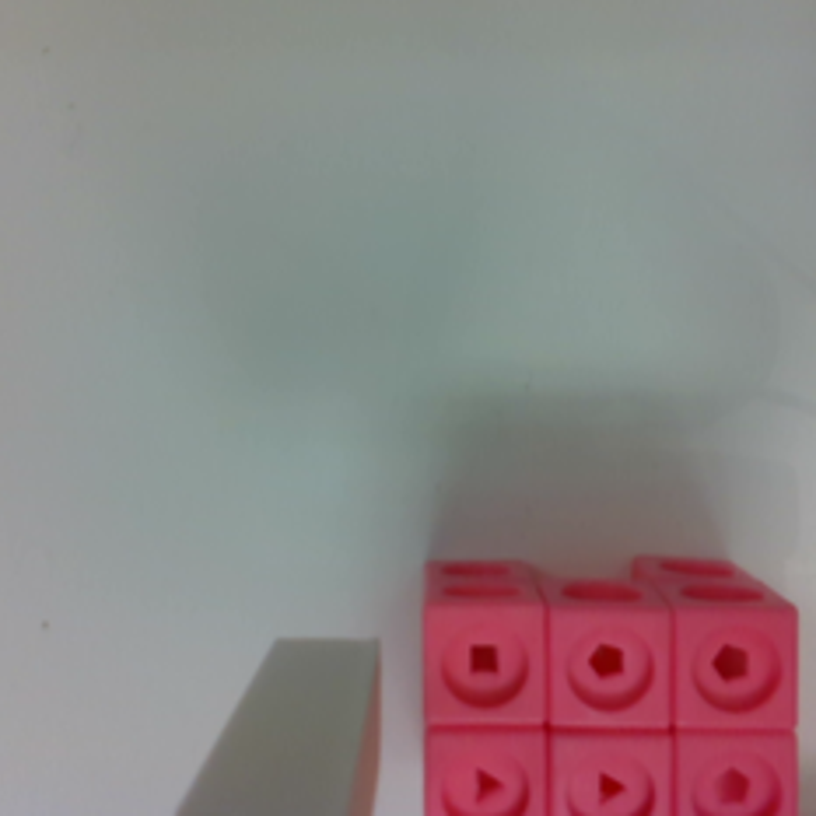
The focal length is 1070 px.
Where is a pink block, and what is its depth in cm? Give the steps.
Location: (607, 628)
Endpoints: (605, 583), (605, 726)
Size in the image = 726 - 583 = 143 px
Real size ≈ 2.4 cm
Distance = focal length · real size / size in the image = 1070 · 2.4 / 143 = 18.0 cm
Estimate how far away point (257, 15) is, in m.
0.207
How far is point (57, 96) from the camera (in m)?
0.207
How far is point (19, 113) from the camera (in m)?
0.207
